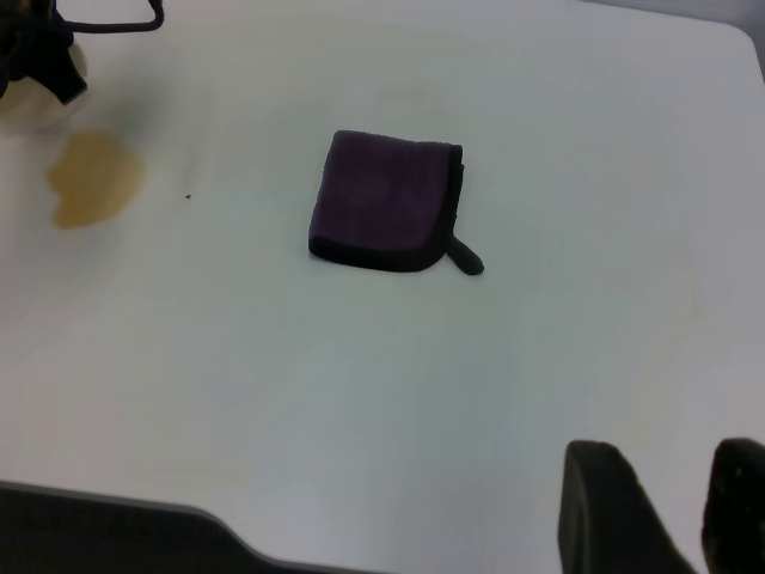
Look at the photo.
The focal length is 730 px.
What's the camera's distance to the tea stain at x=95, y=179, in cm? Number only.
58.6

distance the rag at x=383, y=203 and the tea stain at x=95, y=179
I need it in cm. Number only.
23.1

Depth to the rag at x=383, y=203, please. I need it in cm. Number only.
57.8

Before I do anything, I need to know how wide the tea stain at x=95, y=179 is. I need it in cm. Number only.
7.4

